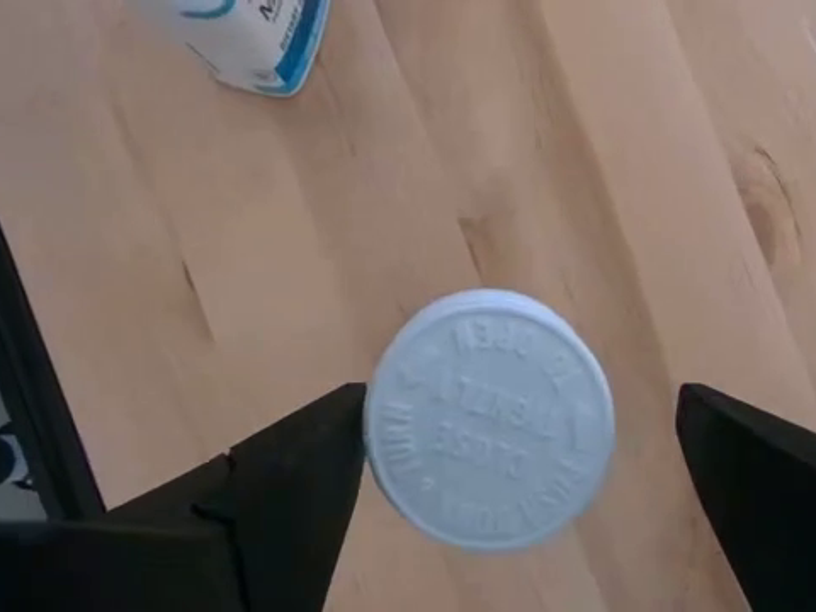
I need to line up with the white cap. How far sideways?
0.8 cm left.

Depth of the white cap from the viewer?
8.9 cm.

